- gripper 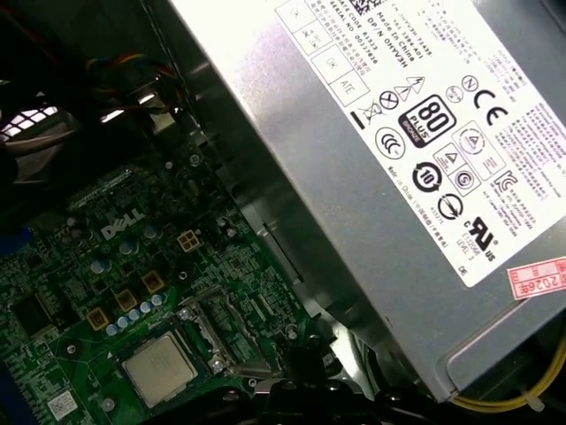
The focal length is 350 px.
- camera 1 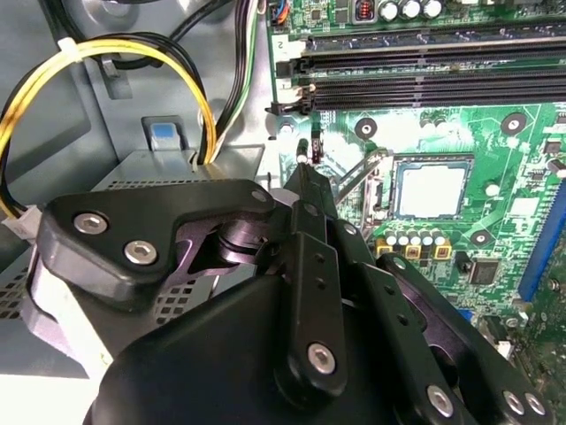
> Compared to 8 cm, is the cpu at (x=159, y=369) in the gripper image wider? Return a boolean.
false
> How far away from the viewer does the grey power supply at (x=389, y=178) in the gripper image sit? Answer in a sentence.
The camera is separated from the grey power supply at (x=389, y=178) in the gripper image by 7.7 cm.
